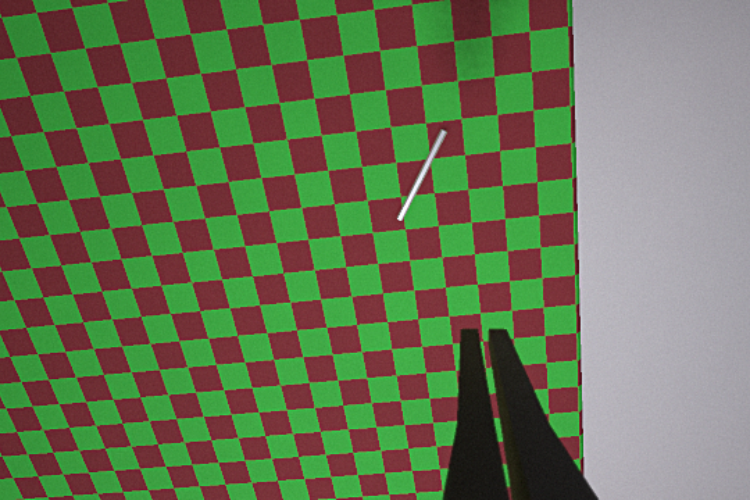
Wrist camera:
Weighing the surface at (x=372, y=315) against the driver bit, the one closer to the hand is the driver bit.
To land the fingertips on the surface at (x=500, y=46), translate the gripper 1.6 cm to the right, 8.3 cm up and 12.9 cm forward.
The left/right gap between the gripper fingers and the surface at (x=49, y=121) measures 21.2 cm to the left.
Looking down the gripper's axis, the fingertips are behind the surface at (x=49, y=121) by 13.3 cm.
